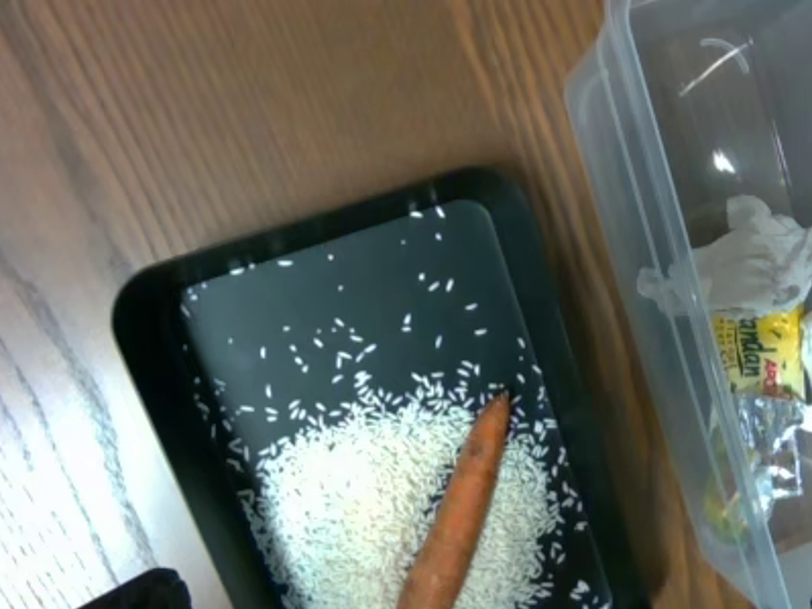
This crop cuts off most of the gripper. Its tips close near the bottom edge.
**What forward distance along the gripper's pointing direction separates the fingertips from the black tray at column 247, row 294? Answer in centimetres. No need to be exact.**
About 23 centimetres

**does the gripper need to shift left to line up with the black tray at column 247, row 294
True or false?**
True

